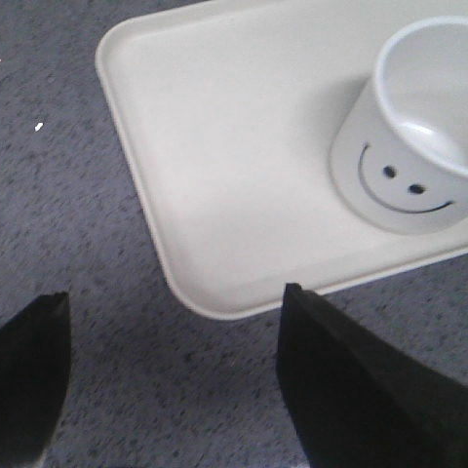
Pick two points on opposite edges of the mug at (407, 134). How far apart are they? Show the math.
Real size ≈ 11.2 cm
Edge pixels: (407, 26), (407, 233)
Size in the image = 233 - 26 = 207 px
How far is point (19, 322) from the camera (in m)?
0.10
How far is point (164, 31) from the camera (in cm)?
33.6
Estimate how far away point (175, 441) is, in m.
0.25
